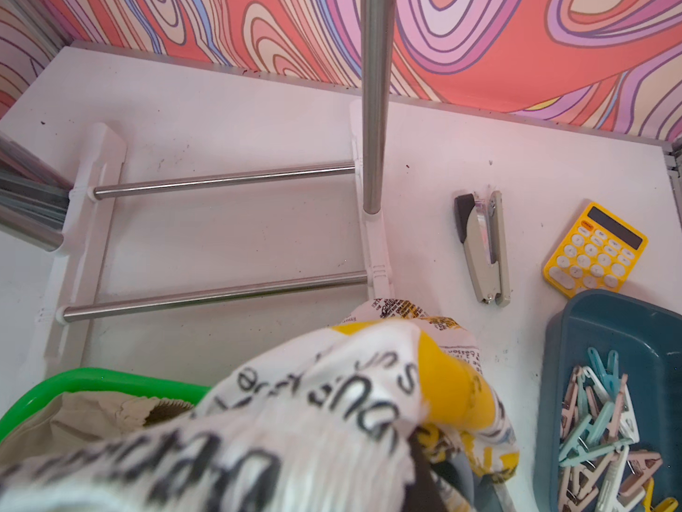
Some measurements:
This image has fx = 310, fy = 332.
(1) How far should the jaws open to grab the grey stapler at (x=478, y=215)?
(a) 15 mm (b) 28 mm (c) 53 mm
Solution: (c) 53 mm
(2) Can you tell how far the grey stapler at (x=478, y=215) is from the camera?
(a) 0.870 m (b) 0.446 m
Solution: (b) 0.446 m
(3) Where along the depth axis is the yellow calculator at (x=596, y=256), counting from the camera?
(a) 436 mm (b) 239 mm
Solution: (a) 436 mm
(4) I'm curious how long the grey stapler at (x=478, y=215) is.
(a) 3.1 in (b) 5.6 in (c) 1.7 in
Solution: (b) 5.6 in
